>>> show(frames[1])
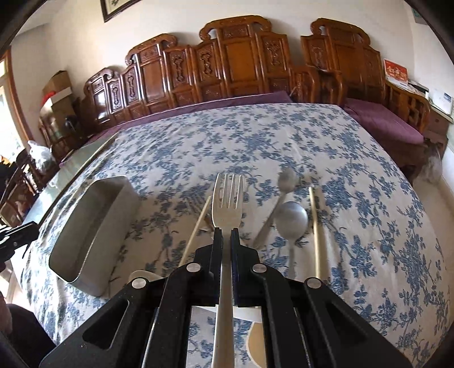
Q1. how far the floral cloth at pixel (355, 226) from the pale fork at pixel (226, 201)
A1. 7.1 in

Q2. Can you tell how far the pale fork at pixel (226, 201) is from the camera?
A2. 6.0 in

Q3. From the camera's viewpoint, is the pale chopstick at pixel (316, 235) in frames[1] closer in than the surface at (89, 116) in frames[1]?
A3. Yes

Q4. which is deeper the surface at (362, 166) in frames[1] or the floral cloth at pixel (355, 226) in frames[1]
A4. The surface at (362, 166) in frames[1]

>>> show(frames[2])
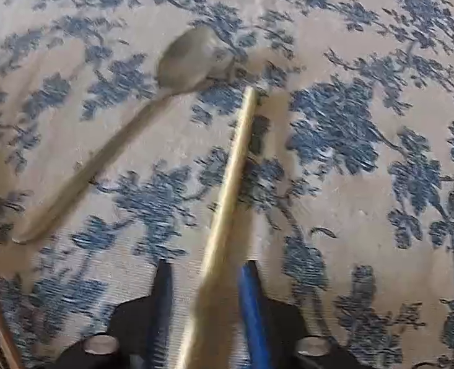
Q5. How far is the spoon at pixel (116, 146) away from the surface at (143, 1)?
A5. 5.3 in

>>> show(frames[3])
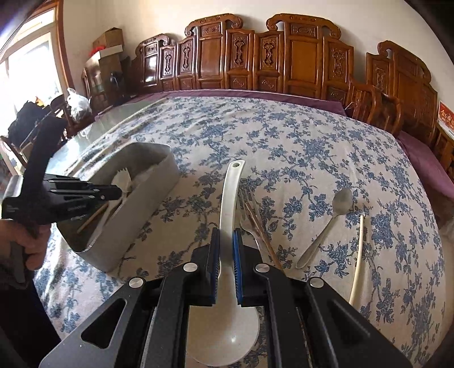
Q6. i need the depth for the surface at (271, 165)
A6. 11.4 in

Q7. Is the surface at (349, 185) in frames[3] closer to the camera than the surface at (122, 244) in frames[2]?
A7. No

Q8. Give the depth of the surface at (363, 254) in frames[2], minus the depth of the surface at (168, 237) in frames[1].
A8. -3.4 in

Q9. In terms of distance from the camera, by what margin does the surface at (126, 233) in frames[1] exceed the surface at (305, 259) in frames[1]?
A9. 2.8 in

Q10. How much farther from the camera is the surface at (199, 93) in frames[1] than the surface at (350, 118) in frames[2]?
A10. 37.4 in

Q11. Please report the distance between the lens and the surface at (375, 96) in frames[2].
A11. 7.8 in

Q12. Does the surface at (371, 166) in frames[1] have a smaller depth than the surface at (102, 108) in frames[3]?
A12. Yes

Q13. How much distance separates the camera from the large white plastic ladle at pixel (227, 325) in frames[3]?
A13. 5.2 in

